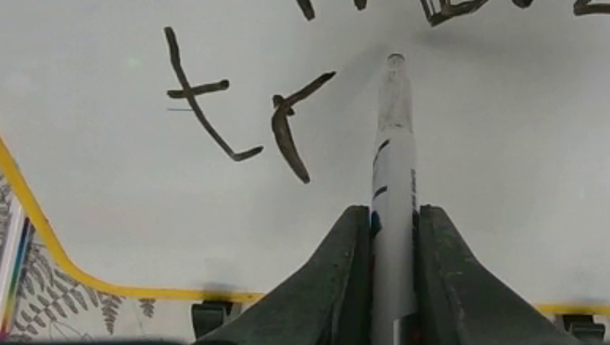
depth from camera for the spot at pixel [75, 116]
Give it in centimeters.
22.5 centimeters

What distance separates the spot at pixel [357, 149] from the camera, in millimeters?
219 millimeters

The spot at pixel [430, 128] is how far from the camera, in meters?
0.208 meters

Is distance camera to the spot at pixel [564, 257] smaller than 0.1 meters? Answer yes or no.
No

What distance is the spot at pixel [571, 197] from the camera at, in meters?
0.222 meters

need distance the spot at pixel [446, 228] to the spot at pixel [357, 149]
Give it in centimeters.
9.6 centimeters

